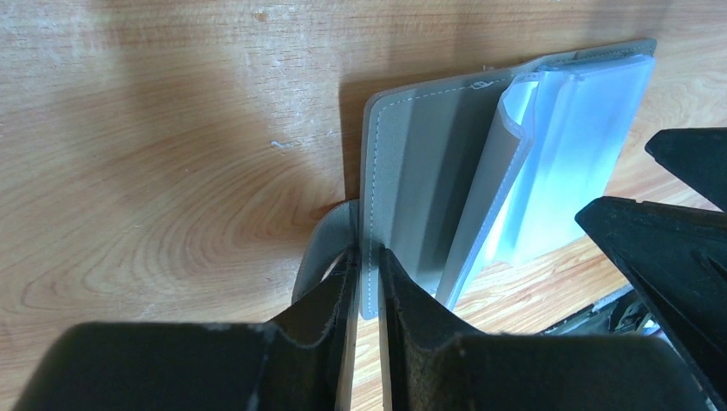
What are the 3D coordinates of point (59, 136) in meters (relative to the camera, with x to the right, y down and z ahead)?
(-0.070, -0.016, 0.086)

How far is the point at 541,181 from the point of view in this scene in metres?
0.155

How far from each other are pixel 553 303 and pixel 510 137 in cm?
20.8

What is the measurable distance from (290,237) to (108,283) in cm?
5.5

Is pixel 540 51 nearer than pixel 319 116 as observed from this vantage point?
No

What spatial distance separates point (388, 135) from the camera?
12.1cm

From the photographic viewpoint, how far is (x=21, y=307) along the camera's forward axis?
0.332 ft

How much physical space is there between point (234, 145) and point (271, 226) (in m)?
0.032

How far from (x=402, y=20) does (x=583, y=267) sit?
246 millimetres

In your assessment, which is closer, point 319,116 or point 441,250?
point 319,116

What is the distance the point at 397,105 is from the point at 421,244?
6.0 centimetres

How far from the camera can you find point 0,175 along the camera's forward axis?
8.5 centimetres

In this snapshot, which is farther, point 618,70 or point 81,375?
point 618,70

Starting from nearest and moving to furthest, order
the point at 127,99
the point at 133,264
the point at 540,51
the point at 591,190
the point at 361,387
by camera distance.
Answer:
the point at 127,99 → the point at 133,264 → the point at 540,51 → the point at 591,190 → the point at 361,387

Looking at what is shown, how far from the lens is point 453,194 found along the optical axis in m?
0.148

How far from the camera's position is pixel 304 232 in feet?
0.440

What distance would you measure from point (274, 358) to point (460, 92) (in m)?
0.114

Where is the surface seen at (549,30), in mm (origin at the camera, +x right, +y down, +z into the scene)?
(71, -66, 141)

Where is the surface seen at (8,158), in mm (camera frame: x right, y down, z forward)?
(-79, -11, 84)

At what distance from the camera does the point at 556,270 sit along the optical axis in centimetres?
25.3

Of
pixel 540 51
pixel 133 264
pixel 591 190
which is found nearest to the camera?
pixel 133 264

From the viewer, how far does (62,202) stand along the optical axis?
3.68 inches

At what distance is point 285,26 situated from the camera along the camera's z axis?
97 millimetres
